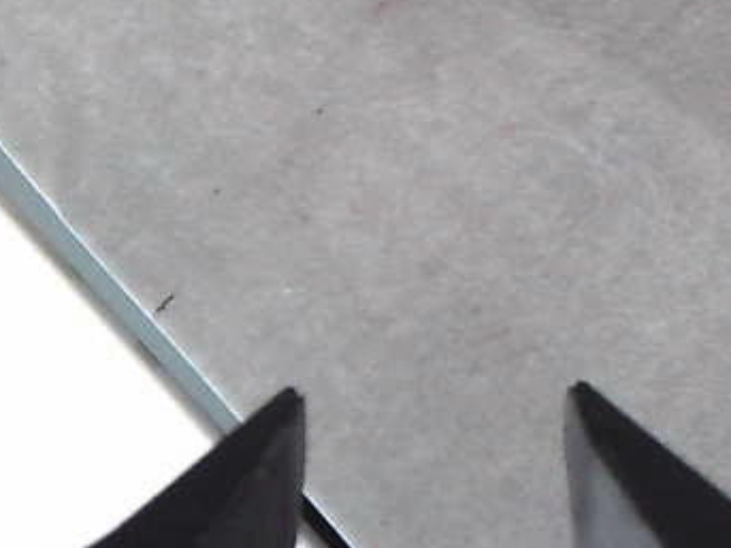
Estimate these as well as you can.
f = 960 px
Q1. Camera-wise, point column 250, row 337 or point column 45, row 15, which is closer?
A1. point column 250, row 337

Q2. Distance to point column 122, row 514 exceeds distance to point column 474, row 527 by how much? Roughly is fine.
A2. 4 cm

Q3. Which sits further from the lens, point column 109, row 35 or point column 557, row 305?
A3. point column 109, row 35

